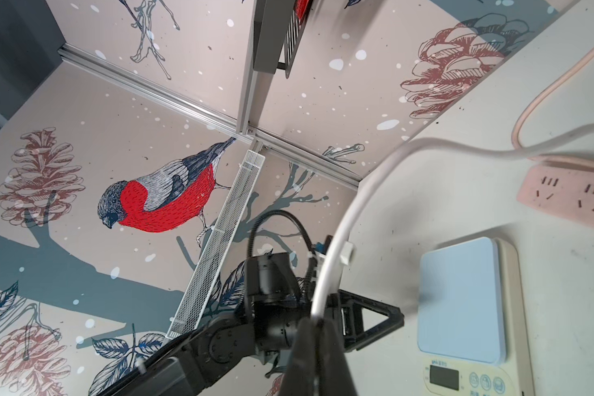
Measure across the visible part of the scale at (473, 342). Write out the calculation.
Physical span ≈ 12.8 cm
Opposite edges: (418, 341), (525, 327)
Apparent span = sqrt((525 - 418)^2 + (341 - 327)^2) = 108 px
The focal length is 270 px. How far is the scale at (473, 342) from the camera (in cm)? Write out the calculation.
Depth = focal length * physical span / apparent span = 270 * 12.8 / 108 = 32.0 cm
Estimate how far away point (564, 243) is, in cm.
27.7
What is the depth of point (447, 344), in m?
0.326
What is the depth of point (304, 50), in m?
0.615
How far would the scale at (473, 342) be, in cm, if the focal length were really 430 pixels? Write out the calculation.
Depth = focal length * physical span / apparent span = 430 * 12.8 / 108 = 51.0 cm
